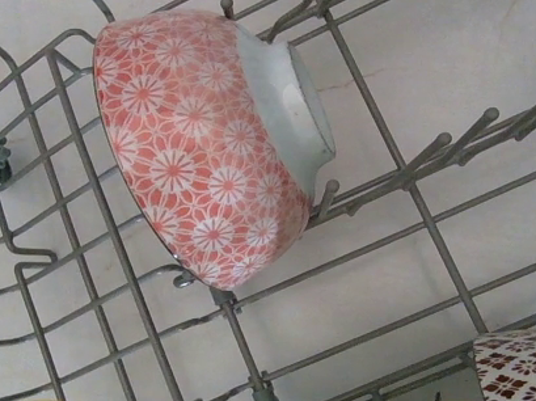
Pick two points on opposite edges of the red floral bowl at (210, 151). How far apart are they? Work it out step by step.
Physical size: about 9.8 cm
Opposite edges: (167, 10), (272, 261)
Size in pixels = sqrt((272 - 167)^2 + (261 - 10)^2) = 272 px
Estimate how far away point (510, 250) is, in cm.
26.8
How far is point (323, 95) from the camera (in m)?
0.30
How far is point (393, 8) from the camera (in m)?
0.30
